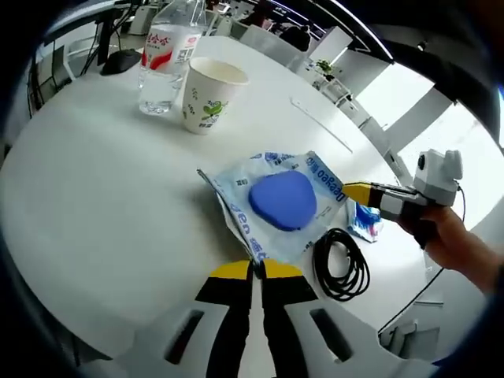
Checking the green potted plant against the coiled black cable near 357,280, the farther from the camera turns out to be the green potted plant.
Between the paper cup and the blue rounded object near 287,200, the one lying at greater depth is the blue rounded object.
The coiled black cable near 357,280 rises 17 millimetres from the table.
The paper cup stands 80 millimetres high.
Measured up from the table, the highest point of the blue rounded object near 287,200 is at 18 millimetres.
